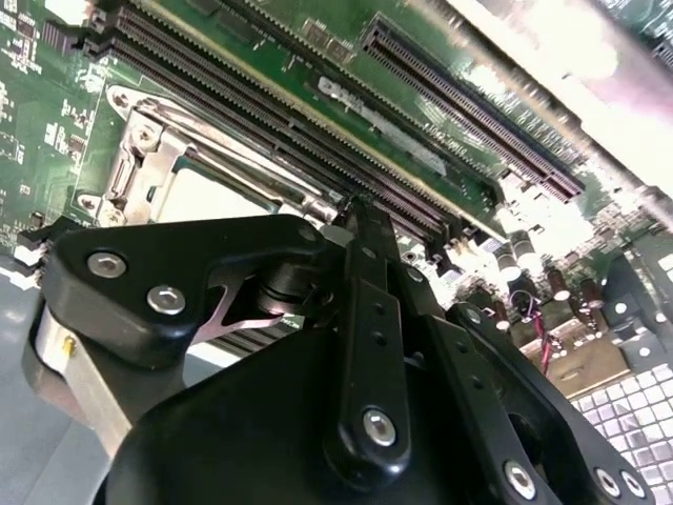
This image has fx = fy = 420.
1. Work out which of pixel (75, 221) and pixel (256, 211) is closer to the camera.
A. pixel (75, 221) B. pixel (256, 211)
B
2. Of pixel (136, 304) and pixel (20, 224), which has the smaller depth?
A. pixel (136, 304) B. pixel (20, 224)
A
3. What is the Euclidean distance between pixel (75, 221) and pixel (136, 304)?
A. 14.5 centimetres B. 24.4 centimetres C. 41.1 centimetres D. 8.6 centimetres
A
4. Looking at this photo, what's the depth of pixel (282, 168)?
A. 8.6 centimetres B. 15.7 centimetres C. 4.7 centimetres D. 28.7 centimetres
B
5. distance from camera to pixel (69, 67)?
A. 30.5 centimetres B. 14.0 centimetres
B
